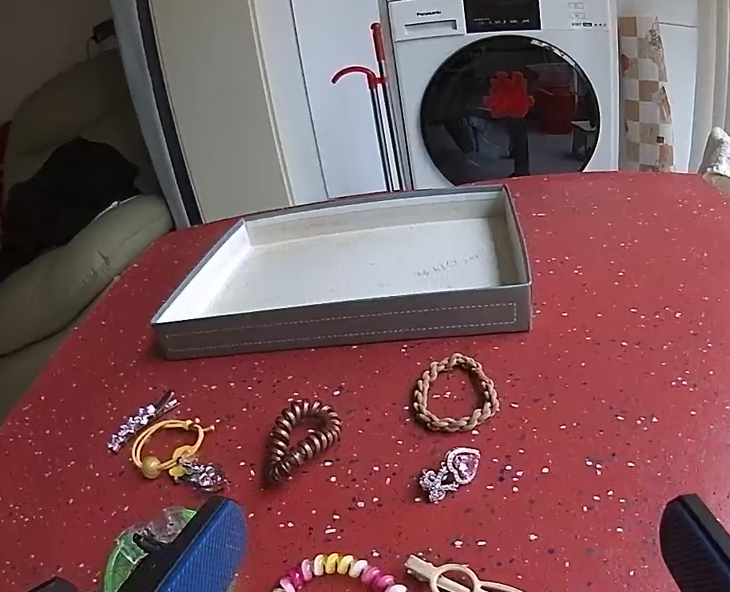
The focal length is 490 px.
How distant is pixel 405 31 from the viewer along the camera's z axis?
118.2cm

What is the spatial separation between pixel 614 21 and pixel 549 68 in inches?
9.33

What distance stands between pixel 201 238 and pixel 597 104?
109.9cm

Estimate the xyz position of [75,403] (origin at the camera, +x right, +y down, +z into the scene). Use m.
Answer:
(-0.260, 0.083, 0.373)

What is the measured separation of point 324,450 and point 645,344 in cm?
21.4

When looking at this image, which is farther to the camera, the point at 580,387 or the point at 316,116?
the point at 316,116

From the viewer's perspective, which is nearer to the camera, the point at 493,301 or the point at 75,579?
the point at 75,579

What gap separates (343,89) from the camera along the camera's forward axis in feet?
4.35

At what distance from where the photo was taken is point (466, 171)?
135.3 centimetres

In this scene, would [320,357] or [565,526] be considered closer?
[565,526]

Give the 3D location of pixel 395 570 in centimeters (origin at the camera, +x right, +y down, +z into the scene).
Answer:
(1.0, 11.9, 19.2)

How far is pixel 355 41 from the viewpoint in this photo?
1.25m

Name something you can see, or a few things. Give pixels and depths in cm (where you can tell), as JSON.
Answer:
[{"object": "heart brooch", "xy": [453, 469], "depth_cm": 22.1}, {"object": "empty grey tray", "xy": [345, 326], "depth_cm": 34.0}, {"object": "brown coil tie", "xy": [299, 439]}, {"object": "beige clip", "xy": [468, 586], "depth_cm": 17.6}, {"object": "braided bracelet", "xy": [420, 393]}]

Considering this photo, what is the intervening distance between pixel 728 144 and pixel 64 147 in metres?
1.76

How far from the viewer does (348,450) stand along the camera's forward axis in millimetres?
263

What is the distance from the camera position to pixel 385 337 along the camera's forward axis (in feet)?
1.11

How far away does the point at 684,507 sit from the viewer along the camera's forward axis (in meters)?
0.08

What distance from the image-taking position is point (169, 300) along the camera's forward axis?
401 millimetres
